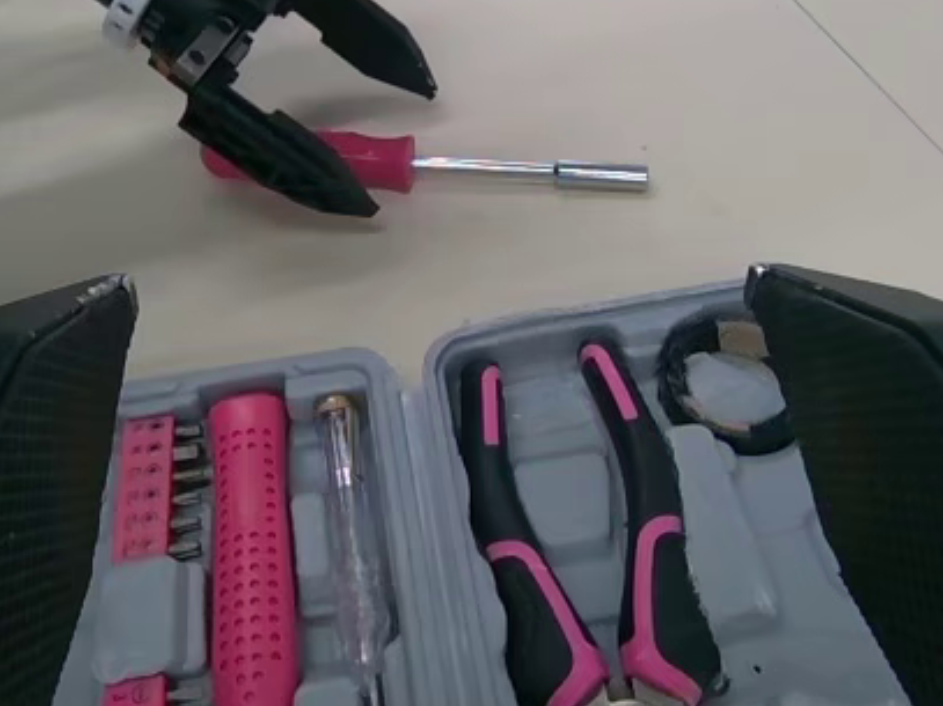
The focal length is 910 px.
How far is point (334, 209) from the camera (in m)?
0.332
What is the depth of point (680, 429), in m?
0.249
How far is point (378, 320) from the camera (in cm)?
32.3
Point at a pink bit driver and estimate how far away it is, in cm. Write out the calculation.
Position in the image: (246, 552)
Opposite edges: (212, 579), (295, 577)
Apparent size = sqrt((295 - 212)^2 + (579 - 577)^2) = 83 px
Physical size: about 2.2 cm
Depth = focal length * physical size / apparent size = 910 * 2.2 / 83 = 24.1 cm
